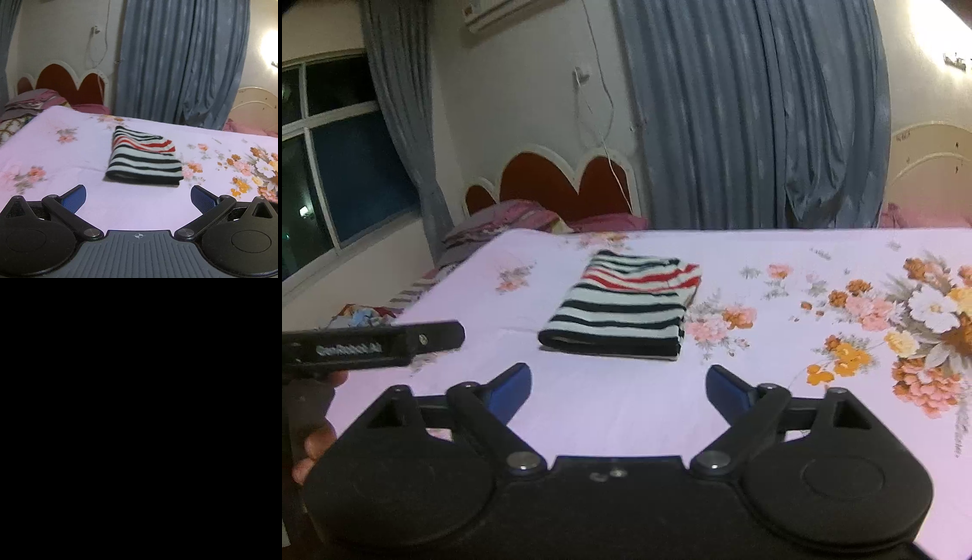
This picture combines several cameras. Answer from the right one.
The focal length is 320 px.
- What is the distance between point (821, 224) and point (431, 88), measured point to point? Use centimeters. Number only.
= 282
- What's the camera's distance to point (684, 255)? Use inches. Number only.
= 30
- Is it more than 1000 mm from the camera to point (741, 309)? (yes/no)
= no
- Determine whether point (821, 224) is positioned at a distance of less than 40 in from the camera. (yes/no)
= no
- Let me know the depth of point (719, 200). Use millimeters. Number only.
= 1729
